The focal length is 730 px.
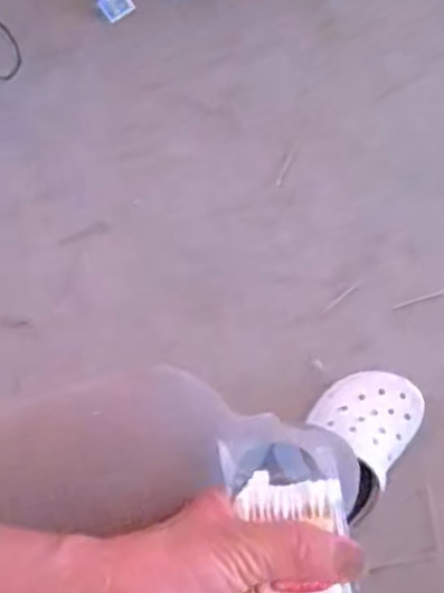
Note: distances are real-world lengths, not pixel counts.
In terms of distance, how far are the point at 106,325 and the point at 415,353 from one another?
0.397 metres

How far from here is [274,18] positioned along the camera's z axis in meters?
1.092

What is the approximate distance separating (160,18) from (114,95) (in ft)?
0.509

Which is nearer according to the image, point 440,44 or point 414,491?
point 414,491

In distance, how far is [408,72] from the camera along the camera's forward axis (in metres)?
1.102

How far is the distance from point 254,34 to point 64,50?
29.3 cm

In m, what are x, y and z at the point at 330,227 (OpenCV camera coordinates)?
(0.148, -0.096, 0.999)

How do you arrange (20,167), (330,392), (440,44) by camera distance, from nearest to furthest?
(330,392) < (20,167) < (440,44)

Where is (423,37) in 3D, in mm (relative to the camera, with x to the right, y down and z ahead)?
(323, -415, 1133)

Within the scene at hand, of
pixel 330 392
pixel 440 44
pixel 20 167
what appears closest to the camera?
pixel 330 392

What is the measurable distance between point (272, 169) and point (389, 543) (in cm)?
48.5

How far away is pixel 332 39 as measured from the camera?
1095mm

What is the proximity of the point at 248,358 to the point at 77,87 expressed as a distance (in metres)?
0.470

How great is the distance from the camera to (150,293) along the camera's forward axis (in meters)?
0.969

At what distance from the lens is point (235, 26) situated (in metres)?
1.092

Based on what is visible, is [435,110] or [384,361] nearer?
[384,361]

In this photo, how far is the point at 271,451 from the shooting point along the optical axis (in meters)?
0.415

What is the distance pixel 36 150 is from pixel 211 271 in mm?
305

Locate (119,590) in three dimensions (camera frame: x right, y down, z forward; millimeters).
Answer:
(-45, 125, 338)

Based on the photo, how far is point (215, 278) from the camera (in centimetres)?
97.8

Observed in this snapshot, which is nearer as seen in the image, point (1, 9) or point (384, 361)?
point (384, 361)

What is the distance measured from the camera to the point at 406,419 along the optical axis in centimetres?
87.2

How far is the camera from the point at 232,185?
1.009 meters
